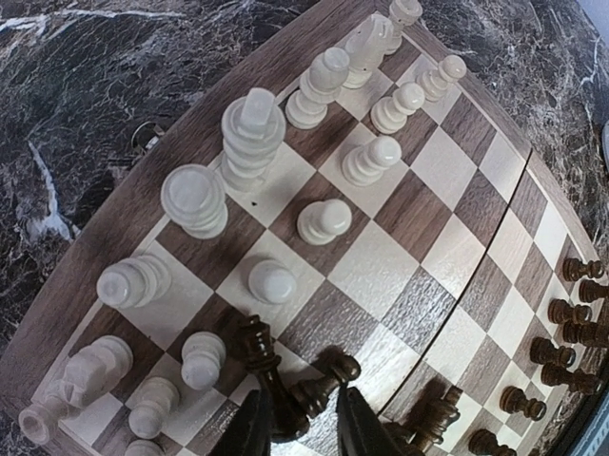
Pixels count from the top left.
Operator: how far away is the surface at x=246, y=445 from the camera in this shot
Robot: Around 6.3 cm.
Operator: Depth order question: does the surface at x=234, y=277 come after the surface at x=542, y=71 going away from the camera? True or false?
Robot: False
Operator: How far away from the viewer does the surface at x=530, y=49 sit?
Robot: Looks like 20.9 cm.
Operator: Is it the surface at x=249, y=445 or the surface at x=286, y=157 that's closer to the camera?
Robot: I'd say the surface at x=249, y=445.
